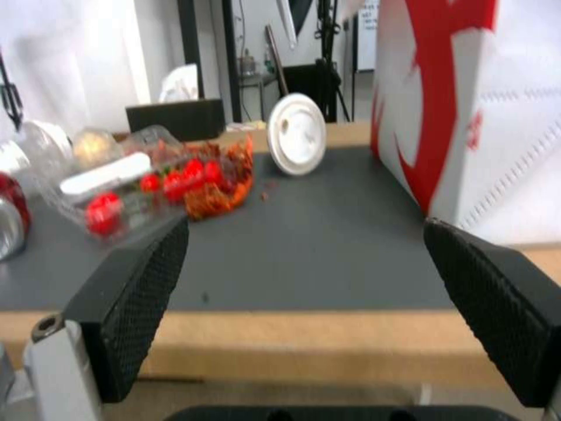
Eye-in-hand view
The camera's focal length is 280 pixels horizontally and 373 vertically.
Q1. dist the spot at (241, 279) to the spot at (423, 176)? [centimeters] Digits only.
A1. 19.3

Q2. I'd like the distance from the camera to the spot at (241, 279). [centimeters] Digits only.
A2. 24.0

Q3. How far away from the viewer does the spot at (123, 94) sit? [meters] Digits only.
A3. 0.787

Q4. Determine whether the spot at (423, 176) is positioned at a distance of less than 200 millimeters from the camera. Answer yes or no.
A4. No

